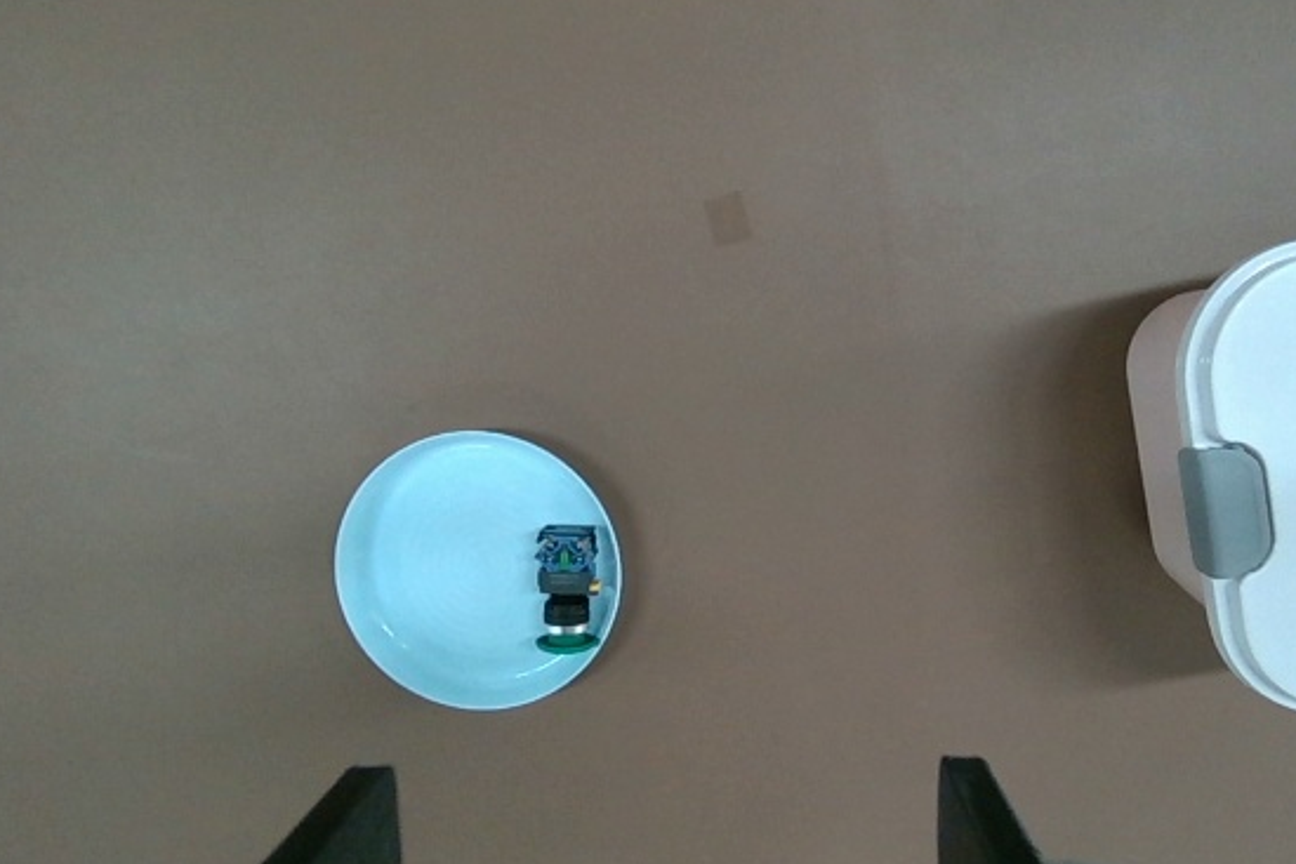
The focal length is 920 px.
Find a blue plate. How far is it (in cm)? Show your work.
Position in the image: (444, 603)
Edge pixels: (335, 569), (620, 569)
Span in the image = 620 - 335 = 285 px
Physical span ~ 18.3 cm
Depth = focal length * physical span / span in the image = 920 * 18.3 / 285 = 59.1 cm
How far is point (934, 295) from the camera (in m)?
0.57
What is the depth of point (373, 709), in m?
0.61
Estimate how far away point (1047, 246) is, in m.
0.57
